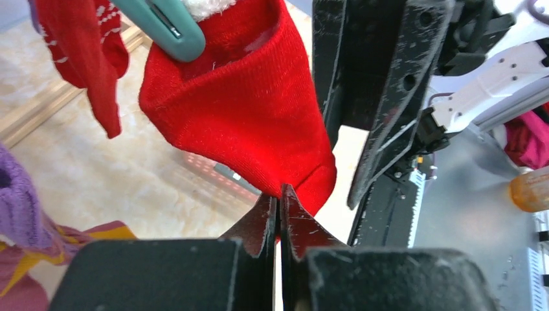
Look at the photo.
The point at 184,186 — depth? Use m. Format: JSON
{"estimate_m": 0.465}
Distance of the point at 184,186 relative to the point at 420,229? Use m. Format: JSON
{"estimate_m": 0.504}
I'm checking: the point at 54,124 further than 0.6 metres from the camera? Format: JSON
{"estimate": false}
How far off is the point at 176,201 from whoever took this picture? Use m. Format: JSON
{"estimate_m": 0.450}
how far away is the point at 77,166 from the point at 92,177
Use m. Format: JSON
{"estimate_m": 0.027}
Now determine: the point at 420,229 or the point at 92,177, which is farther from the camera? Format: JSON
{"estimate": "point at 420,229"}
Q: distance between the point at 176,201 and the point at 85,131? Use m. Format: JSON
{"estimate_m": 0.183}
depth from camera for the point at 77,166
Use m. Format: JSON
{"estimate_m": 0.418}
